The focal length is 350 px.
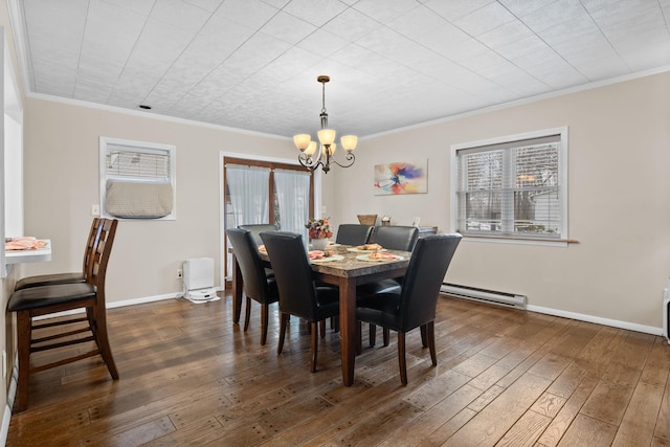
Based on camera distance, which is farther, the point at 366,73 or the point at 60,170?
the point at 60,170

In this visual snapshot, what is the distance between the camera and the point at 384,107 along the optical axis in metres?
4.10

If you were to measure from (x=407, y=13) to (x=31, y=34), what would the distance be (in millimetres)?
2510

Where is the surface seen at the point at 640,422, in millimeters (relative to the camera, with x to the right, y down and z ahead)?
(1609, 1048, 1860)

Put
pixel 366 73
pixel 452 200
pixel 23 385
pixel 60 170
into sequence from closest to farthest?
pixel 23 385 → pixel 366 73 → pixel 60 170 → pixel 452 200

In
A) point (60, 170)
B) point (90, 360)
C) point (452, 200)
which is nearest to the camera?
point (90, 360)

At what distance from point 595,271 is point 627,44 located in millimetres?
2018

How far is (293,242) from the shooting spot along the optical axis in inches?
89.8

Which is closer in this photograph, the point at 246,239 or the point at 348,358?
the point at 348,358

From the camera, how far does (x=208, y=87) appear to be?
342cm

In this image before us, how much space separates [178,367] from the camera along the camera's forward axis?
251 centimetres

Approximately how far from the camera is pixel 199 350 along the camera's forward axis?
9.28 feet

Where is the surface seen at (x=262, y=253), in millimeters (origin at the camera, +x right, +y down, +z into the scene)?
(-632, 264, 3066)

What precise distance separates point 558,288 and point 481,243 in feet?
3.08

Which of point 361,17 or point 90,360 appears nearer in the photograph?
point 361,17

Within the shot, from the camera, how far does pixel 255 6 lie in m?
2.10

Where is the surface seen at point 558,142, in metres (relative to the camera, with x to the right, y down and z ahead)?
(2.33, -0.84, 3.69)

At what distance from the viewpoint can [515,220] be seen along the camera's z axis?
408 centimetres

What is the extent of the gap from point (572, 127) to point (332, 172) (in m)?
3.61

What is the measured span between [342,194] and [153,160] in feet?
9.64

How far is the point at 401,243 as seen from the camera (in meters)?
3.43

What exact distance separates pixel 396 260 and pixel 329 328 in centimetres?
127

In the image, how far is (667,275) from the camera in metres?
3.07
